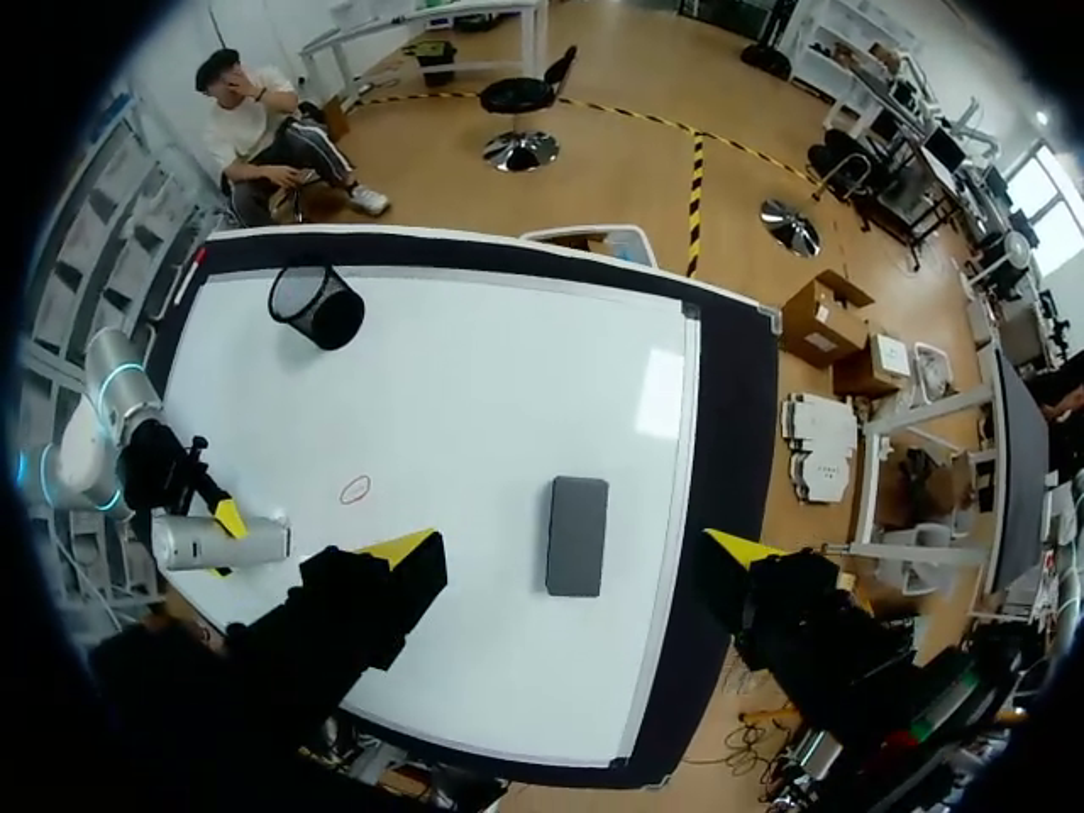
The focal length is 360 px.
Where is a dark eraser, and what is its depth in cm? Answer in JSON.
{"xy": [578, 508], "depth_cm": 30.7}
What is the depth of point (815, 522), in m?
1.09
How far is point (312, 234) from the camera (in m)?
0.42
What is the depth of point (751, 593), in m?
0.07
